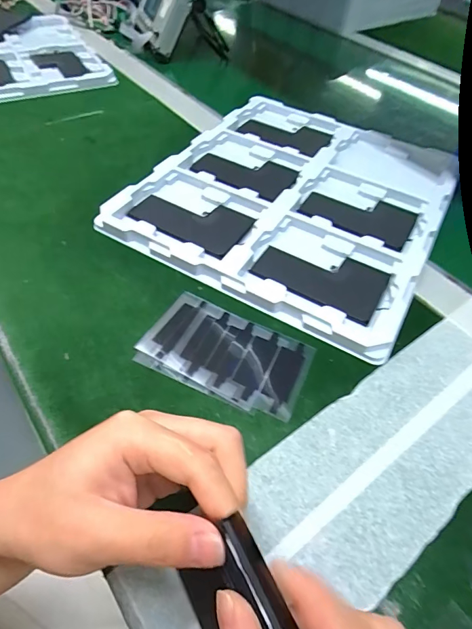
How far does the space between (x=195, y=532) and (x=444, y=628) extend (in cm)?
14.7

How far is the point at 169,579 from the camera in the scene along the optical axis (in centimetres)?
19.4

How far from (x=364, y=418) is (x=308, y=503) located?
6.9 centimetres

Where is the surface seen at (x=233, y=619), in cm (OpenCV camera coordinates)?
(-0.1, 10.4, 13.0)

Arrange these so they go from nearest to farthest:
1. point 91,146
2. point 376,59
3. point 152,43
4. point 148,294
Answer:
1. point 148,294
2. point 91,146
3. point 152,43
4. point 376,59

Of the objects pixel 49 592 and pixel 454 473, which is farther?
pixel 49 592

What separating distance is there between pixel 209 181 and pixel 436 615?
38.0cm

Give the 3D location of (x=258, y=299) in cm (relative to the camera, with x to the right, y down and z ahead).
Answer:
(1.8, -1.2, 30.8)

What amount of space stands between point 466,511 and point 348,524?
0.072m

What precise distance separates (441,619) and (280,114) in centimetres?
52.6

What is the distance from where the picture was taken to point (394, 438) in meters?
0.250

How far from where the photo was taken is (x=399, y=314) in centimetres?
29.9

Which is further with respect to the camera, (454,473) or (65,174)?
(65,174)

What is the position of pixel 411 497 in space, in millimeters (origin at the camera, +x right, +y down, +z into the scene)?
(105, 109, 228)

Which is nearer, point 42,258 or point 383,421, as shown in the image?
point 383,421

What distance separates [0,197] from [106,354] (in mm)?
226

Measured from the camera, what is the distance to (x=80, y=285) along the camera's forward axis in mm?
312

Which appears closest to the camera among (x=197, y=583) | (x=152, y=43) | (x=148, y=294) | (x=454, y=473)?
(x=197, y=583)

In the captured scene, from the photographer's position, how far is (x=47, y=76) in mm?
548

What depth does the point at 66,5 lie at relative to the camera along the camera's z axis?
0.708 m

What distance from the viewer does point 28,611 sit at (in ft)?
1.048

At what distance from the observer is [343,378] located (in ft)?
0.898

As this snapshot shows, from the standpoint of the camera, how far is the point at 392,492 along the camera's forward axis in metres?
0.229
